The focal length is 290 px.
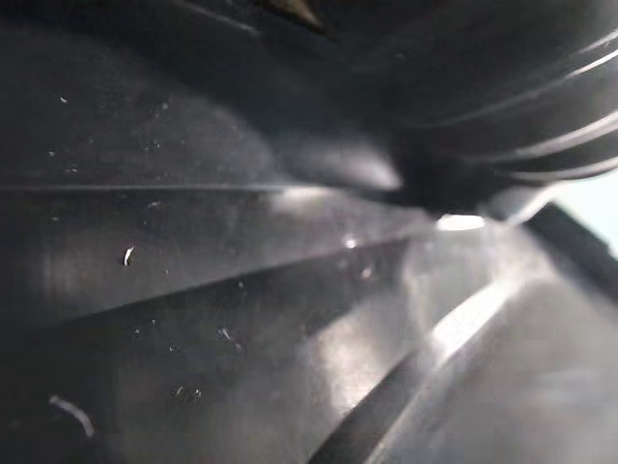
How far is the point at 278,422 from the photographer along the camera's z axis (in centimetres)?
9.5

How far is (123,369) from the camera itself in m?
0.070

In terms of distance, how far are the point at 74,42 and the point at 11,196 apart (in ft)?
0.171

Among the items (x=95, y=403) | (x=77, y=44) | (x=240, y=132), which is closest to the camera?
(x=95, y=403)

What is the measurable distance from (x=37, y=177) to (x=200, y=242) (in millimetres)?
45

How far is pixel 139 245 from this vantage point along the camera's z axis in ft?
0.279

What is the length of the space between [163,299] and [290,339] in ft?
0.151

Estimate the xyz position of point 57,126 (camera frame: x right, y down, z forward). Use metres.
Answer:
(-0.080, -0.035, 0.089)

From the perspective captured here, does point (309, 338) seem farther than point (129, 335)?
Yes

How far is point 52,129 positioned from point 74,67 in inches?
0.92

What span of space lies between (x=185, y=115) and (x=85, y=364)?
110 millimetres

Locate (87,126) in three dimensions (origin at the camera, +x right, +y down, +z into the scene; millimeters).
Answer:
(-81, -40, 102)

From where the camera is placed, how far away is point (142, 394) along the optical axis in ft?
0.234

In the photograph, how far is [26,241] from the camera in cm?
6.4

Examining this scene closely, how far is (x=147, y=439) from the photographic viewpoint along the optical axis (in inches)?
2.83

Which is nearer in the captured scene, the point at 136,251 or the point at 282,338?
the point at 136,251

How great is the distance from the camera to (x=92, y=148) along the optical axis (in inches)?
3.69

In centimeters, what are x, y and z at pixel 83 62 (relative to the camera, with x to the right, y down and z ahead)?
(-7.4, -5.6, 9.1)

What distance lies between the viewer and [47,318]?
0.208ft

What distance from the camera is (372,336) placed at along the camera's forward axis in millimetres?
143

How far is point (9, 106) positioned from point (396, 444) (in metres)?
0.170

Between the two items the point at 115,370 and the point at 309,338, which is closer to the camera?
the point at 115,370

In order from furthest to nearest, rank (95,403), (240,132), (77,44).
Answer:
(240,132) > (77,44) > (95,403)
